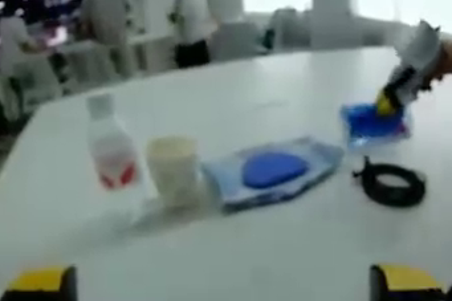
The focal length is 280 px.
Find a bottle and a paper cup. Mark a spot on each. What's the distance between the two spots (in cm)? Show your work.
Bottle: pixel (112, 145), depth ~ 30.4 cm
Paper cup: pixel (171, 155), depth ~ 34.2 cm
Offset in the image plane ~ 6.5 cm
Depth offset = 34.2 - 30.4 = 3.8 cm
Distance = sqrt(offset in the image plane**2 + depth offset**2) = sqrt(6.5**2 + 3.8**2) = 7.5 cm
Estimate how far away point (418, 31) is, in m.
0.306
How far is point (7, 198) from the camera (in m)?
0.419
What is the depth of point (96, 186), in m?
0.441
